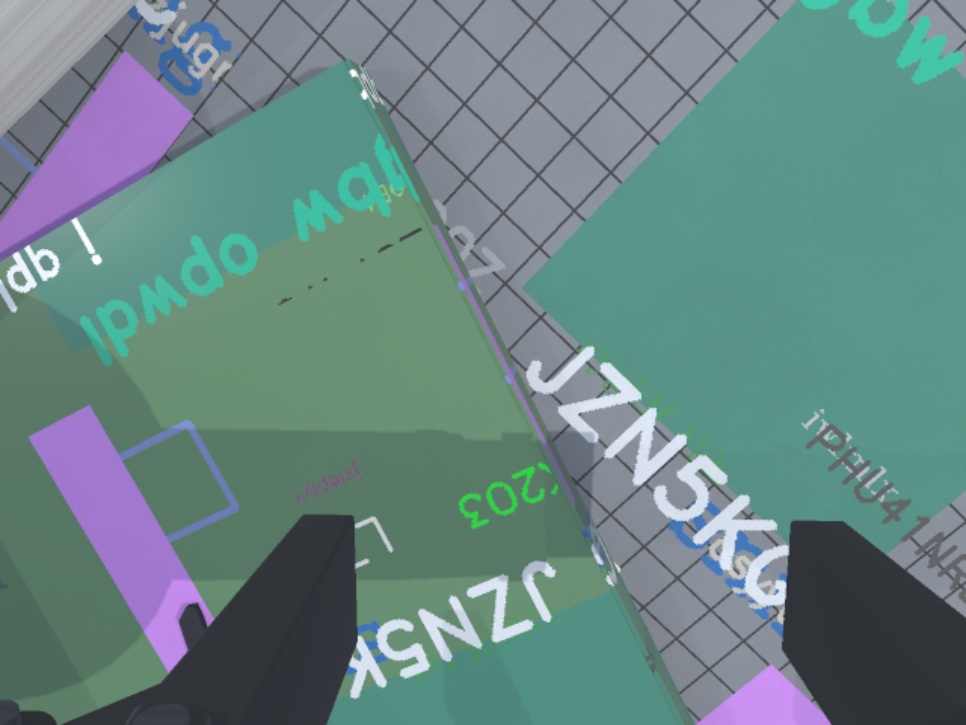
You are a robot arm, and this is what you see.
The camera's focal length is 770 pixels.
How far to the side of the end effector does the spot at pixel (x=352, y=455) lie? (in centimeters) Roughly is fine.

left by 4 centimeters

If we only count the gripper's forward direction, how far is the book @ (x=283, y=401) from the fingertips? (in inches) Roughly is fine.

2 inches

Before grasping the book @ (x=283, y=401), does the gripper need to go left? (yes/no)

yes

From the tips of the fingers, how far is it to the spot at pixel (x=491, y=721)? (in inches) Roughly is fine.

3 inches

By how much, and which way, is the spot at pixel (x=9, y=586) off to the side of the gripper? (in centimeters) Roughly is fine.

left by 13 centimeters

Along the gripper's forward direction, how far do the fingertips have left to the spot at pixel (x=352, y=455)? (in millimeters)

47 millimeters

